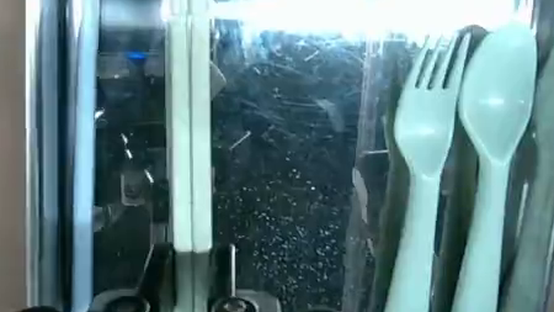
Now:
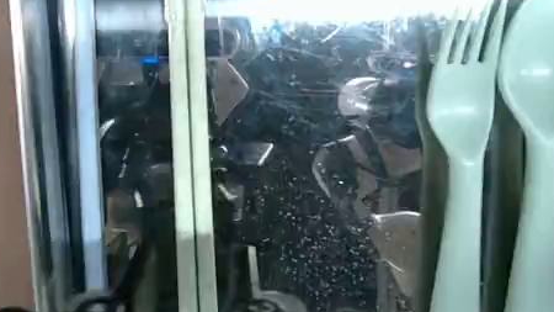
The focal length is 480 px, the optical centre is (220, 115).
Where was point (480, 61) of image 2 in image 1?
[444, 88]
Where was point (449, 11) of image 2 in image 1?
[421, 38]
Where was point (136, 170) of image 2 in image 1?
[124, 160]
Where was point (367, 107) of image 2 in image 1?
[341, 123]
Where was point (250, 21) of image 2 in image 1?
[241, 37]
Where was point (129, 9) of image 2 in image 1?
[132, 12]
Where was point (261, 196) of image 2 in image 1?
[240, 197]
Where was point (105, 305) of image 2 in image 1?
on the gripper
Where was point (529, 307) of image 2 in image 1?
out of view
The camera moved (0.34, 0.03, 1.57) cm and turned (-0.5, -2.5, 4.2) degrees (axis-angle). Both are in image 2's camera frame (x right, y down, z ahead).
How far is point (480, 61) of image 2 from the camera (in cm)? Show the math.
Match in image 1: (444, 88)
Lens distortion: small
With the camera's turn undone = (444, 88) rotated by (0.5, 2.5, -4.2) degrees = (467, 66)
Shift in x = 467 - 480 = -13 px
Pixels from centre = 467 - 220 = 247 px
Depth = (focal length * move right - pixels from centre * move ahead) / shift = (480 * 0.34 - 247 * 1.57) / (-13) = (163.2 - 387.79) / (-13) = -224.59 / (-13) = 17.3 cm
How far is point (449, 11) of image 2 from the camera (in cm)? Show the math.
Match in image 1: (421, 38)
Lens distortion: small
With the camera's turn undone = (421, 38) rotated by (0.5, 2.5, -4.2) degrees = (440, 17)
Shift in x = 440 - 449 = -9 px, too small to triangulate
Depth by eye ~ 17.2 cm
